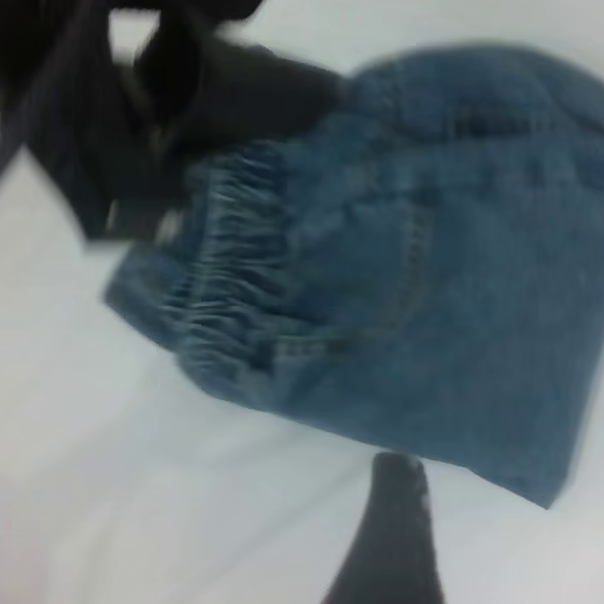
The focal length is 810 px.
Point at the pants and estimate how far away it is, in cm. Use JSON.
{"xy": [465, 269], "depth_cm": 39.2}
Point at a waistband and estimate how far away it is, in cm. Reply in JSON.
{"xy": [230, 262], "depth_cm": 44.7}
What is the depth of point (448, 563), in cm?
41.5
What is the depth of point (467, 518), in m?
0.42
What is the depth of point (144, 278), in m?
0.49
